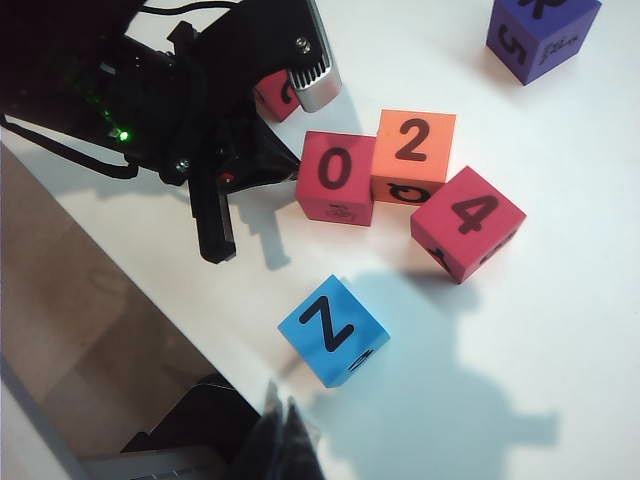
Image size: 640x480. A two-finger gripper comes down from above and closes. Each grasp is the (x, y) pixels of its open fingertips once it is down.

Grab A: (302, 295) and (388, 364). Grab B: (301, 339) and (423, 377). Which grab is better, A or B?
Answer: A

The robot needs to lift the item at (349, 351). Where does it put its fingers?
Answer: [[300, 370], [377, 296]]

